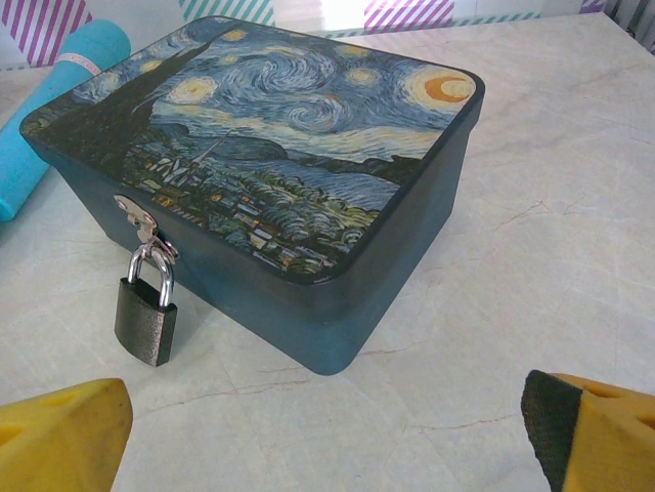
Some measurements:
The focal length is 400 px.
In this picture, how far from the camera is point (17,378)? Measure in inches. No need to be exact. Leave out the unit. 7
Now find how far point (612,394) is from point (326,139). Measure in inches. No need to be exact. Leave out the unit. 5
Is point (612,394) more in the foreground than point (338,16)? yes
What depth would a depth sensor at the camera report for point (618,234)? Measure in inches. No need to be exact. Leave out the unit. 8
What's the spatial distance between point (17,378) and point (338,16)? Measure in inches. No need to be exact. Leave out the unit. 15
